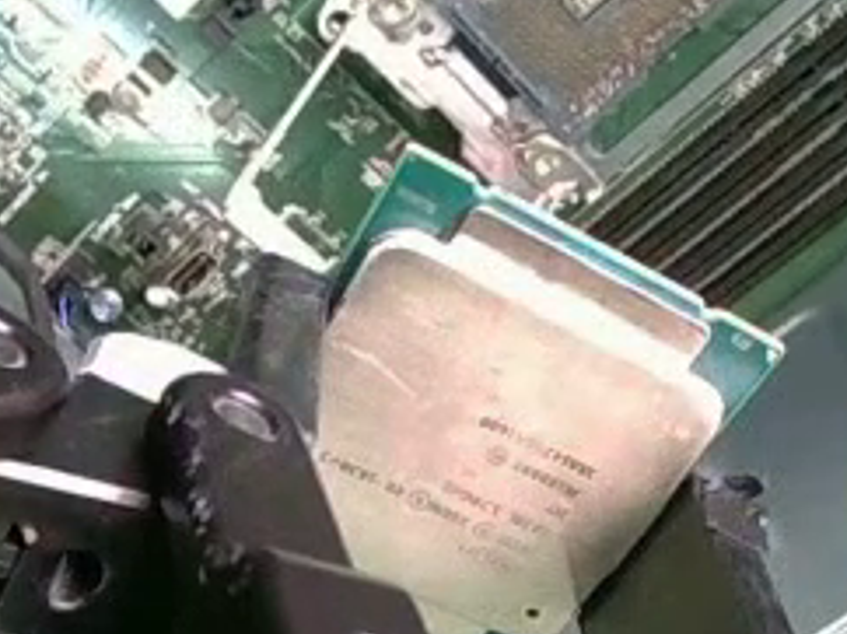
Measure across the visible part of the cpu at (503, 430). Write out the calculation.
Real size ≈ 4.3 cm
Endpoints: (322, 327), (656, 518)
Size in the image = √((656 - 322)² + (518 - 327)²) = 385 px
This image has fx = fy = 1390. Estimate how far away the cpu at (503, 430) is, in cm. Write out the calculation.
Distance from the camera = focal length · real size / size in the image = 1390 · 4.3 / 385 = 15.5 cm
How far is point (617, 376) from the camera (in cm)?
14.3
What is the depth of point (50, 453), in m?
0.106
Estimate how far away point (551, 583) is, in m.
0.158
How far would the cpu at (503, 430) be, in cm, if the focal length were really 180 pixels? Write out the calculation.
Distance from the camera = focal length · real size / size in the image = 180 · 4.3 / 385 = 2.0 cm
